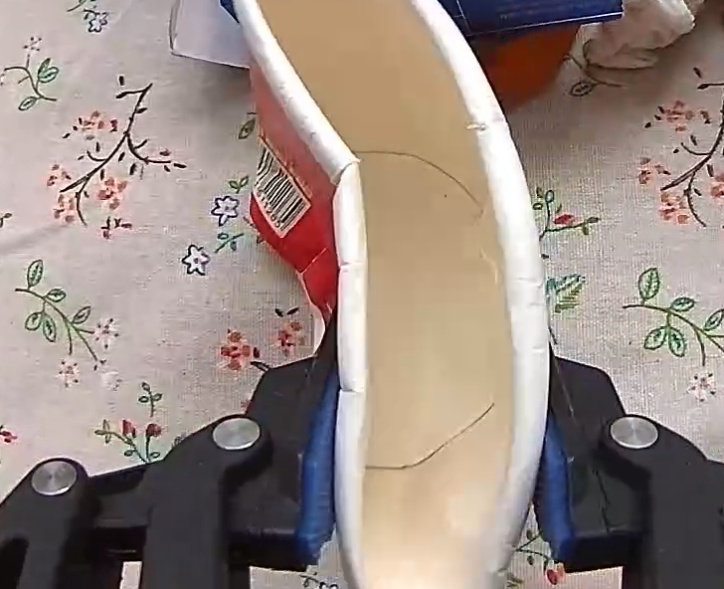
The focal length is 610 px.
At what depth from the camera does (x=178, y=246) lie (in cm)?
18.8

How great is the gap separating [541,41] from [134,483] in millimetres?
156

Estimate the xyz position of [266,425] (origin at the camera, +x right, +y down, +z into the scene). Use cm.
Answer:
(-1.5, 2.0, 9.1)

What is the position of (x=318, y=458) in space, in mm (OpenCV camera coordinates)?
(-7, 24, 87)

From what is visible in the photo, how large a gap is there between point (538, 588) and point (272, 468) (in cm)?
12.0

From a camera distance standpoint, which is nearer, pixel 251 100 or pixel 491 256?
pixel 491 256

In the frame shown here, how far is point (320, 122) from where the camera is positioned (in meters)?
0.097

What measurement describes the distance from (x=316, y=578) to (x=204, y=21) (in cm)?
17.8

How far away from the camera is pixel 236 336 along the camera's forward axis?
18.3 cm

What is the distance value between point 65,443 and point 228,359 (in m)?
0.069

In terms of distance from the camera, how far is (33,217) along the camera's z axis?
0.197 m

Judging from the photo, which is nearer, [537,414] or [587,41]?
[537,414]

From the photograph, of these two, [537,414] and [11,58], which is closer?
[537,414]

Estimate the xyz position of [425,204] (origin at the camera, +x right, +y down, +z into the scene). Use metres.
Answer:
(0.010, -0.014, 0.098)

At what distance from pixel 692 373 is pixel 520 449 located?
10.7cm

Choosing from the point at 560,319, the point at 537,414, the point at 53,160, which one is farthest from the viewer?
the point at 53,160

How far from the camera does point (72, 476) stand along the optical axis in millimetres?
77

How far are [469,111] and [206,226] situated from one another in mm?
120

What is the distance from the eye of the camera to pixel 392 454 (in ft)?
0.317

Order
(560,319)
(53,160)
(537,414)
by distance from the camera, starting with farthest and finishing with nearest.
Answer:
1. (53,160)
2. (560,319)
3. (537,414)

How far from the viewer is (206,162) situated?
19.0 centimetres

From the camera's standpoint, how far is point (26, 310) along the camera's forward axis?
19.4 cm

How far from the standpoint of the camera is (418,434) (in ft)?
0.316
